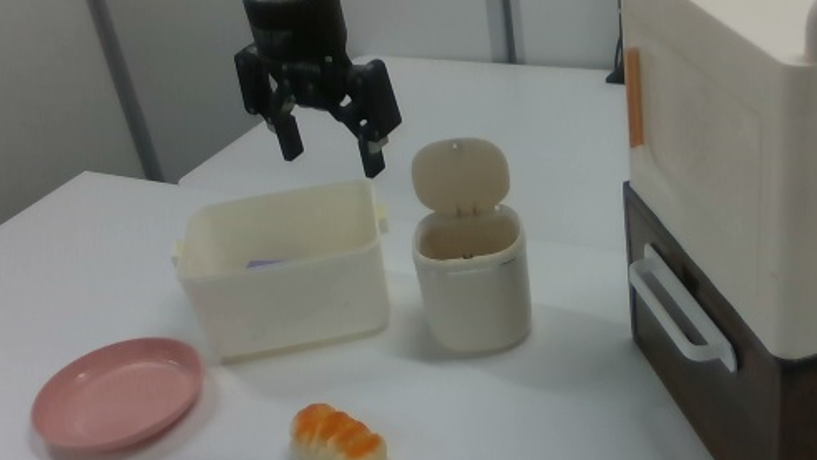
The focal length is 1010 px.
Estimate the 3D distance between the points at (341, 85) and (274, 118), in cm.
9.2
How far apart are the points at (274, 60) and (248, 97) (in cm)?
9.2
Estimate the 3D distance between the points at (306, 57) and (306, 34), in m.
0.02
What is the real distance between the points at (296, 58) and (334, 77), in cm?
3.6
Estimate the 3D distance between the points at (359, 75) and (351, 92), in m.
0.05
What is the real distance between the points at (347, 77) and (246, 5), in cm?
9.5
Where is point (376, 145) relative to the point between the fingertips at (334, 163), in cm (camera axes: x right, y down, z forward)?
4.2, -1.0, -4.7
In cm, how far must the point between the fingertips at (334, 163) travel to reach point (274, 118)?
6.4
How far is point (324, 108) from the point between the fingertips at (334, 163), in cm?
6.5
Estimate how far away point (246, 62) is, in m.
0.86
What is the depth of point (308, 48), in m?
0.79
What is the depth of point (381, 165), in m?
0.86
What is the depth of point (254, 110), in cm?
88.9
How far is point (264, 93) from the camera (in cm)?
89.9
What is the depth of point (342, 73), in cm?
81.5
